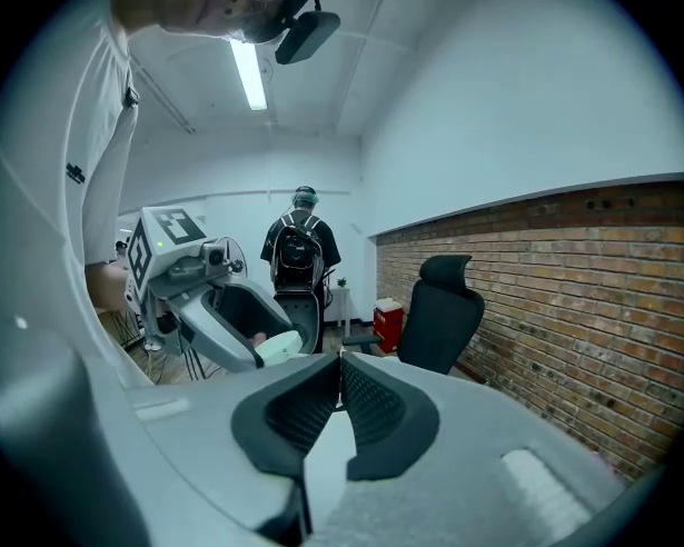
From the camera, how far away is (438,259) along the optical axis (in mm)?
802

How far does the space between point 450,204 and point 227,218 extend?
8.897ft

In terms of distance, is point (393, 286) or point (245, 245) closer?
point (393, 286)

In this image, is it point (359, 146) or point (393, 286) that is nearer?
point (393, 286)

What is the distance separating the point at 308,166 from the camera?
2241mm

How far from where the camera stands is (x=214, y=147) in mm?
1903

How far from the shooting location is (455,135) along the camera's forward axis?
2.463 feet

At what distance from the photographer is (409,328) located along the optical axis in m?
0.93

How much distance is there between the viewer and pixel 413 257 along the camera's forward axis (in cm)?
159.0

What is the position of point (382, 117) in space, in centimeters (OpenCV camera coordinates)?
(48.7, -187.1, 155.4)

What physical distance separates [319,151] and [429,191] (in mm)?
1968

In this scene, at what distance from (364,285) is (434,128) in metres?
2.07

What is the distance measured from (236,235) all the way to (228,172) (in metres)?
1.00

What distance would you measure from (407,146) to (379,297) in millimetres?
1907

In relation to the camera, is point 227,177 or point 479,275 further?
point 227,177

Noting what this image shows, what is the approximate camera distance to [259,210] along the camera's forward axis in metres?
2.22

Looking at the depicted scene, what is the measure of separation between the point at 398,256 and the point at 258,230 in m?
1.94

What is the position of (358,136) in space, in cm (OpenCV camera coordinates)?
(27.7, -222.6, 227.2)

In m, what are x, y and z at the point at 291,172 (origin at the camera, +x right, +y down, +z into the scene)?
(-0.738, -1.492, 2.215)

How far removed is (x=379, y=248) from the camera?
2.34 m

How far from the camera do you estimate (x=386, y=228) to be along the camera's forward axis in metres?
1.81
